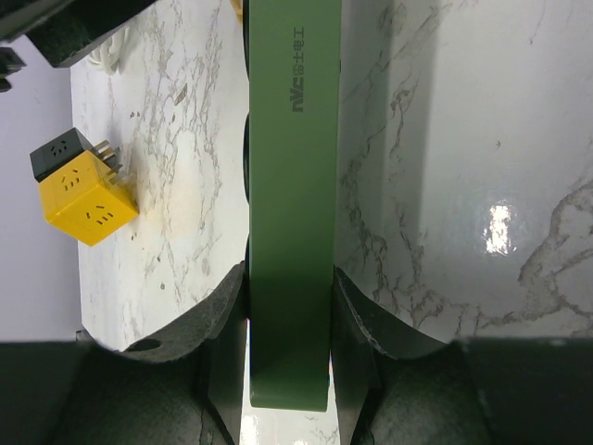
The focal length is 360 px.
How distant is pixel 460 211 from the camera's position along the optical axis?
118 millimetres

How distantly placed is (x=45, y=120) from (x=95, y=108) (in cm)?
24.0

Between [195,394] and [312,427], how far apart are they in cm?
14.0

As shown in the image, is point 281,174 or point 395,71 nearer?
point 281,174

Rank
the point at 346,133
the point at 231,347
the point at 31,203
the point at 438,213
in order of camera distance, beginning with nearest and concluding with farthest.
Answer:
the point at 231,347, the point at 438,213, the point at 346,133, the point at 31,203

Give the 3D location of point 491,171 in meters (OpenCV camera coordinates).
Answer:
(0.060, -0.016, 0.110)

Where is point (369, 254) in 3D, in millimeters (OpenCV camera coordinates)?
(30, 13, 148)

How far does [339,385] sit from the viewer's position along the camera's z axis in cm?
11.4

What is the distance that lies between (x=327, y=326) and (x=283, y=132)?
0.066 metres

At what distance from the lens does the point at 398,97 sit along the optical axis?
0.134 m

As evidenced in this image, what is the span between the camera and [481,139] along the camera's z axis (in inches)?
4.43

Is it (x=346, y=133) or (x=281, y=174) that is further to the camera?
(x=346, y=133)

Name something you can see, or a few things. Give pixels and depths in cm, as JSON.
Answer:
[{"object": "yellow cube socket", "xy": [84, 199], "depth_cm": 32.8}]

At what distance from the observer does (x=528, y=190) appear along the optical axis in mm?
103

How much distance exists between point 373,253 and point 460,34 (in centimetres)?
8.2

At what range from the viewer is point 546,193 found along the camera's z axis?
0.100 meters

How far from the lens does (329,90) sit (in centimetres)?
11.1

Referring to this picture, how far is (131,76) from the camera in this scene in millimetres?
374
